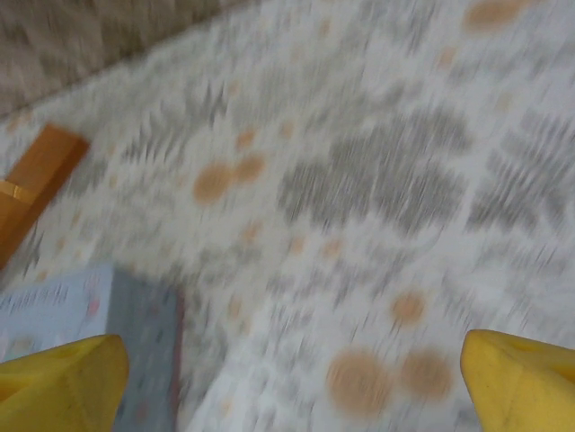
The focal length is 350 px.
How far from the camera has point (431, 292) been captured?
217mm

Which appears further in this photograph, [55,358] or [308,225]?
[308,225]

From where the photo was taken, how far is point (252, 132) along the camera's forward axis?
349 mm

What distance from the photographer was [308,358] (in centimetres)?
23.2

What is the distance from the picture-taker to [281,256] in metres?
0.274

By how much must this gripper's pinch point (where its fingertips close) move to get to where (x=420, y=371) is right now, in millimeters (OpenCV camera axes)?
(74, 54, 109)

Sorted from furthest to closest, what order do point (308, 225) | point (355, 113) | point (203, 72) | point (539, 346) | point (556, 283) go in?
point (203, 72), point (355, 113), point (308, 225), point (556, 283), point (539, 346)

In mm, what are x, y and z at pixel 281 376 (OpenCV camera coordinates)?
(-6, 108, 235)

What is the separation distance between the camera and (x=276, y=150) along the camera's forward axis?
32.4 cm

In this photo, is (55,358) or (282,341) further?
(282,341)

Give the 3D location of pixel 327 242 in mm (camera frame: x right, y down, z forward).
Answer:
(28, 20, 262)

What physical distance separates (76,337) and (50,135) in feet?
1.308

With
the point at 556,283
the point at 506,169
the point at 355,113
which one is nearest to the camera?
the point at 556,283

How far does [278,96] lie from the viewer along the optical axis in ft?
1.163

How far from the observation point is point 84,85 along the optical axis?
57.2 centimetres

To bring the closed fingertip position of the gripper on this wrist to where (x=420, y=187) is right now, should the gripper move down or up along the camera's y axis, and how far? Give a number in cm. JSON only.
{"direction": "up", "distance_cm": 5.6}

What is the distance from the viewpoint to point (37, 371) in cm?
7.2

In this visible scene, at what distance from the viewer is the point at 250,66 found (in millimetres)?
397

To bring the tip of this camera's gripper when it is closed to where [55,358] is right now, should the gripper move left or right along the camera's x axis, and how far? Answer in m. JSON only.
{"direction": "left", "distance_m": 0.054}

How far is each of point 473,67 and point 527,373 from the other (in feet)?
0.879

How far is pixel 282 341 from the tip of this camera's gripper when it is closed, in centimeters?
16.0

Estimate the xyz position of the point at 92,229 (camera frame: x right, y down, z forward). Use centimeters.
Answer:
(-22.5, 1.5, 39.6)

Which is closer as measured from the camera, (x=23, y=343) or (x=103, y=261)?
(x=23, y=343)

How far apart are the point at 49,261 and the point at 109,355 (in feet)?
1.297

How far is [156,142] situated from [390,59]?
271 mm

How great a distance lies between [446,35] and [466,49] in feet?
0.085

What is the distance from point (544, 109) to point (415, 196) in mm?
102
